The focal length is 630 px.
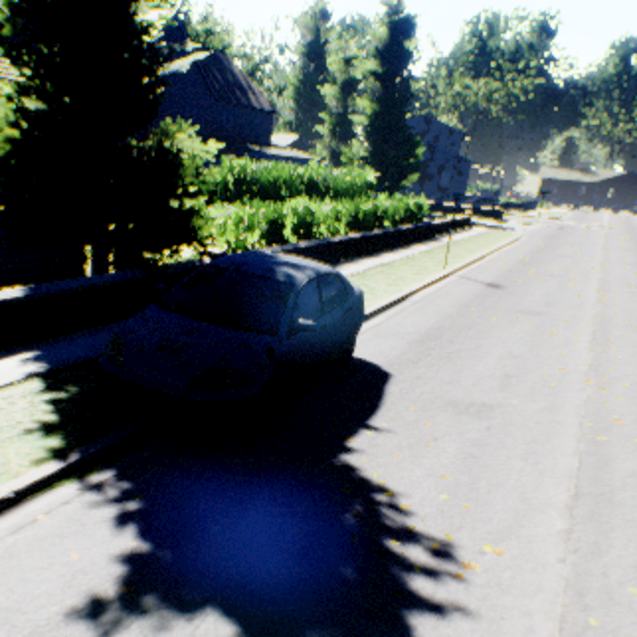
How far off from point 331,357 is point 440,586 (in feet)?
16.1

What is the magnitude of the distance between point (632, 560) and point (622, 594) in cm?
59

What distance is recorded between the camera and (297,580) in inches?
178

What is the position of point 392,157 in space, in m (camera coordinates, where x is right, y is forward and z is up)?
(6.12, 56.45, 13.12)

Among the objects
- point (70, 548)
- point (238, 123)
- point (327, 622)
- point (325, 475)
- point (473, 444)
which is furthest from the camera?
point (238, 123)

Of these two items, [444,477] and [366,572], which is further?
[444,477]

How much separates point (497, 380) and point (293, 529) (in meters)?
5.77

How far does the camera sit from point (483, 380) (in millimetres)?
10002

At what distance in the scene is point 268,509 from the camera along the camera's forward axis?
217 inches

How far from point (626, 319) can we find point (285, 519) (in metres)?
13.6

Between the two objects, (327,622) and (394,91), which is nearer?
(327,622)

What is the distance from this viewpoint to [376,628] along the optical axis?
13.4ft

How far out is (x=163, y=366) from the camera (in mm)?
6560

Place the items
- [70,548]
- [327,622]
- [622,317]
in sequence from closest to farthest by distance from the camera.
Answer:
[327,622] < [70,548] < [622,317]

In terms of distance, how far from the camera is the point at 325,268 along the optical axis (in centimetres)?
914

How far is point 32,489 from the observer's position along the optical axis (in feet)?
17.6

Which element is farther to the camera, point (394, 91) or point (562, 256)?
point (394, 91)

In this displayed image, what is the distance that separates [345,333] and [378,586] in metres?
5.27

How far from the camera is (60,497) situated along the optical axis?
17.6ft

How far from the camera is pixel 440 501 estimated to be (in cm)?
596

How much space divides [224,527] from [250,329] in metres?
2.75

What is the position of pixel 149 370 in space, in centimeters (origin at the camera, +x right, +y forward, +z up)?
(-179, 658, -59)

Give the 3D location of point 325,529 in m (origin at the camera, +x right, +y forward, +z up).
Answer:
(0.05, 5.26, -1.84)
